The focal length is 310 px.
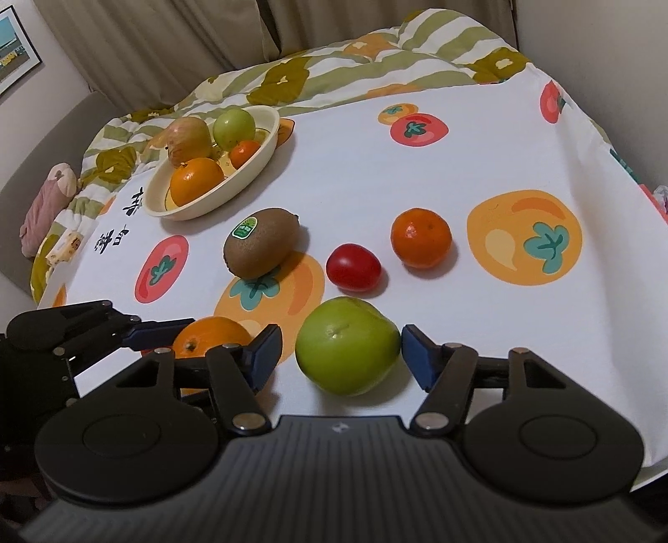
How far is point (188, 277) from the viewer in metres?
0.272

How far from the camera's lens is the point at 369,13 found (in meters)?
1.024

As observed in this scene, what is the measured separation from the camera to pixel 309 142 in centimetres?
34.1

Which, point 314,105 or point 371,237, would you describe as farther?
point 314,105

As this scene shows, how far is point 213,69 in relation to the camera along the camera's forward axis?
1.210 meters

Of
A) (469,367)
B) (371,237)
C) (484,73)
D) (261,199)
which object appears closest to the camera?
(469,367)

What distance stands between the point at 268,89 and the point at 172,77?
2.753 feet

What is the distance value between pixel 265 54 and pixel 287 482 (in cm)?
141.9

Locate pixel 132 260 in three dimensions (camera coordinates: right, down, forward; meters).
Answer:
(-0.258, 0.003, 0.328)

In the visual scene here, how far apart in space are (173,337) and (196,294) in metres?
0.075

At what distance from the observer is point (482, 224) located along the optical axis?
8.24 inches

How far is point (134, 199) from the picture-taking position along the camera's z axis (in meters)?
0.431

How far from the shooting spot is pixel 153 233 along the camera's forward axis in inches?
13.50

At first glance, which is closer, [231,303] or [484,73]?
[231,303]

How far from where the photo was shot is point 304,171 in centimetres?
30.8

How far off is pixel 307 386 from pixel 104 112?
1.928m

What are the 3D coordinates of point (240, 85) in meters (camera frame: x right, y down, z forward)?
(-0.395, -0.700, 1.074)

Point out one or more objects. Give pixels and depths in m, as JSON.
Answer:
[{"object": "striped floral quilt", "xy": [334, 67], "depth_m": 0.788}, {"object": "red tomato", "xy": [352, 267], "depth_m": 0.196}, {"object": "kiwi", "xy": [261, 242], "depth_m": 0.219}, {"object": "cream bowl", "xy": [266, 146], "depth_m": 0.300}, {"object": "green apple", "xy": [346, 345], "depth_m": 0.123}, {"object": "tangerine", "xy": [421, 238], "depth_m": 0.186}]
